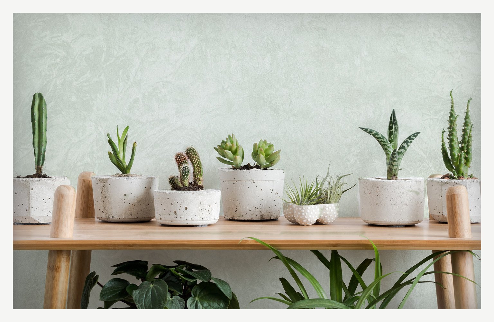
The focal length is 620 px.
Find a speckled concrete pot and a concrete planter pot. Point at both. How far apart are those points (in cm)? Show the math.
Speckled concrete pot: at (187, 207), depth ≈ 104.9 cm
Concrete planter pot: at (251, 193), depth ≈ 112.2 cm
Offset in the image plane ≈ 11.1 cm
Depth offset = 112.2 - 104.9 = 7.3 cm
Straight-line distance = √(offset in the image plane² + depth offset²) = √(11.1² + 7.3²) = 13.3 cm
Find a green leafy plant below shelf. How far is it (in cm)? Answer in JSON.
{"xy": [350, 290], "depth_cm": 112.3}
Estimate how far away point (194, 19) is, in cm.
123.1
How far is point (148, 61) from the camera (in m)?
1.23
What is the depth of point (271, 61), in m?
1.23
